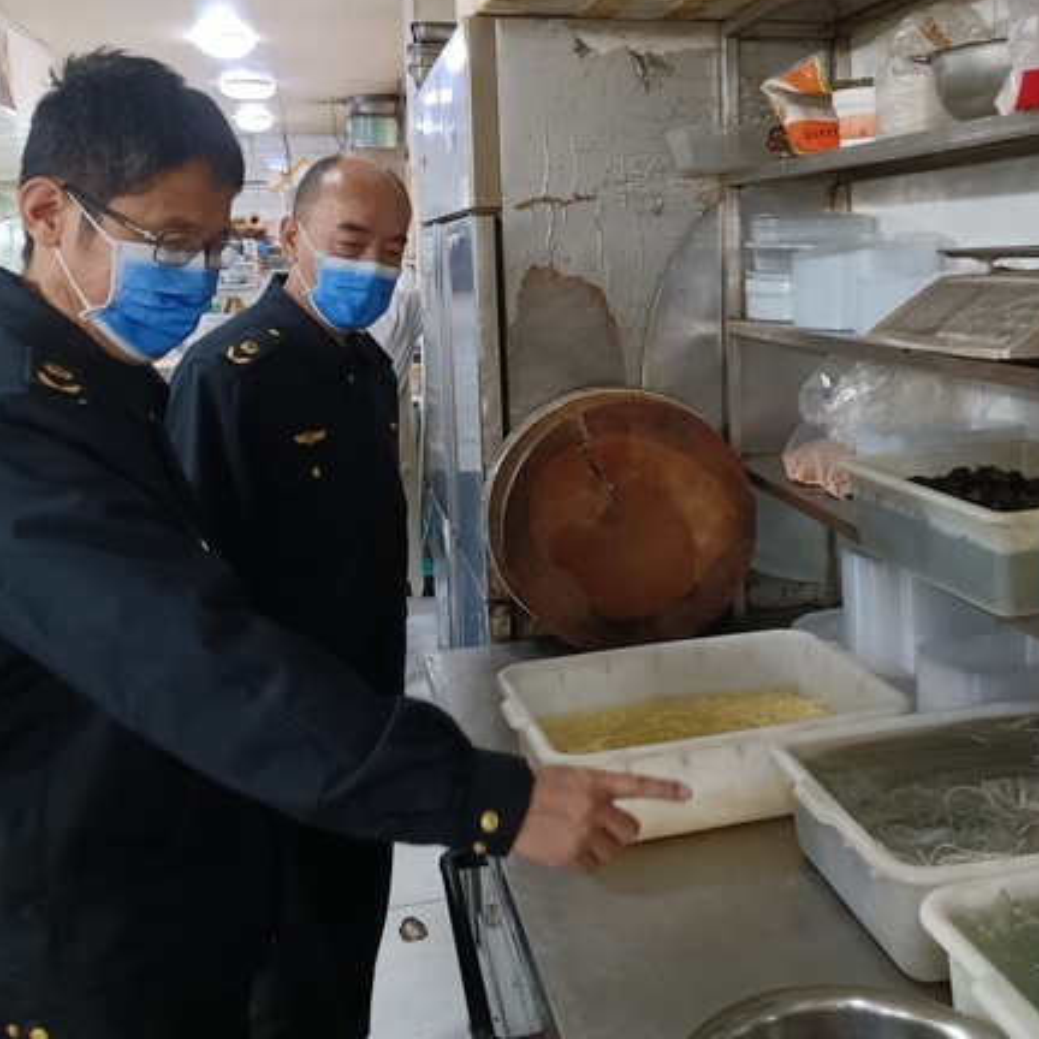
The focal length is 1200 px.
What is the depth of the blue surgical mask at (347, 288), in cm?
154.0
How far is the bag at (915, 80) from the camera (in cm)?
161.5
